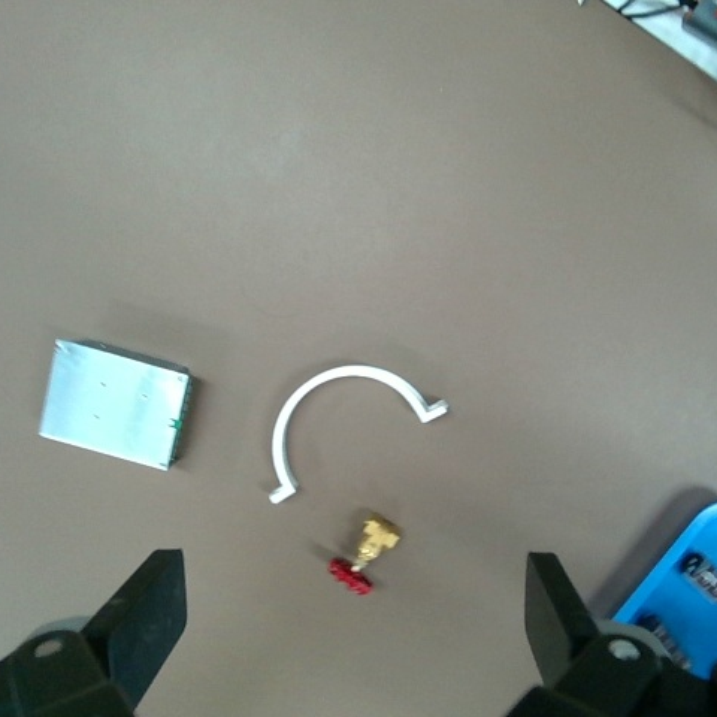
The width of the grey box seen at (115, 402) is 13.6 centimetres.
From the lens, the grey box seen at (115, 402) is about 56.0 centimetres away.
